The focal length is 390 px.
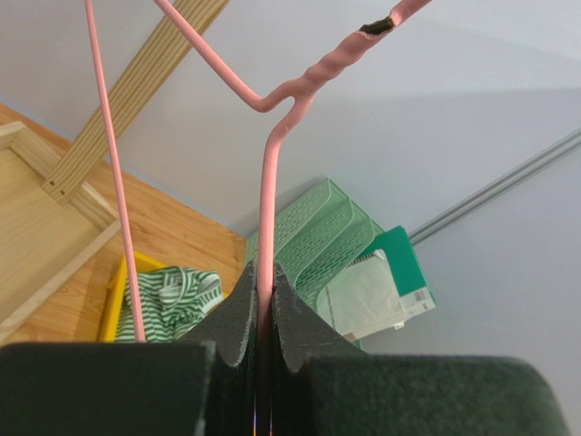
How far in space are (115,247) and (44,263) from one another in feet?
0.446

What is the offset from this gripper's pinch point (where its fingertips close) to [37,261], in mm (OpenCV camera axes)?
(-361, 43, 402)

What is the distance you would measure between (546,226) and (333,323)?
1.781ft

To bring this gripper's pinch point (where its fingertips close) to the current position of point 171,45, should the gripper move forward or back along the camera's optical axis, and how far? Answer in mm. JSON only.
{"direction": "forward", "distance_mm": 342}

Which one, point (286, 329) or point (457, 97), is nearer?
point (286, 329)

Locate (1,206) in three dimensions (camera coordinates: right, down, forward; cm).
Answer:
(-43.1, -1.8, 55.6)

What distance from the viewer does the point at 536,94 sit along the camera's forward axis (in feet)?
2.883

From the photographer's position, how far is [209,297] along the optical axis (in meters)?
0.661

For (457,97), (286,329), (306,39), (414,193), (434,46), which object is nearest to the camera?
(286,329)

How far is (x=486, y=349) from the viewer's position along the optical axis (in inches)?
35.41

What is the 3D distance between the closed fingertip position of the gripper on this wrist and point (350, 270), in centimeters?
84.6

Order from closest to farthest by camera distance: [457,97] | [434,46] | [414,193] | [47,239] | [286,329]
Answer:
1. [286,329]
2. [47,239]
3. [434,46]
4. [457,97]
5. [414,193]

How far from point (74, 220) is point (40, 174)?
0.312 feet

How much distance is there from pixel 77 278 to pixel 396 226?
81.1 centimetres

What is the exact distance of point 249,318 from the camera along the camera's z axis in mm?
92

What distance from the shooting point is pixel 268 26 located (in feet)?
2.223

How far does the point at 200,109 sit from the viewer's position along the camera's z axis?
76.0 centimetres

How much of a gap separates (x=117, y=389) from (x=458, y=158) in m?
1.035

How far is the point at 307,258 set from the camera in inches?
36.14

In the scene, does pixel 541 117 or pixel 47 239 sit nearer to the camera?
pixel 47 239

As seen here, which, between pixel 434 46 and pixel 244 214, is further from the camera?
pixel 244 214

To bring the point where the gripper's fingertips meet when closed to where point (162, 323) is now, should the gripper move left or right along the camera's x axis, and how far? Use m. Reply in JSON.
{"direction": "left", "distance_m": 0.183}

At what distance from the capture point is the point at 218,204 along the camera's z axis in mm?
937

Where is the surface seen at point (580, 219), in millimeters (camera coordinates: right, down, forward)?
(640, 4, 898)

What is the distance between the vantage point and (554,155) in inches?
38.71

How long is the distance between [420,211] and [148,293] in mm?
760

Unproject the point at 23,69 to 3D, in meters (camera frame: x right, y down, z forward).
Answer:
(-0.460, -0.255, 0.647)
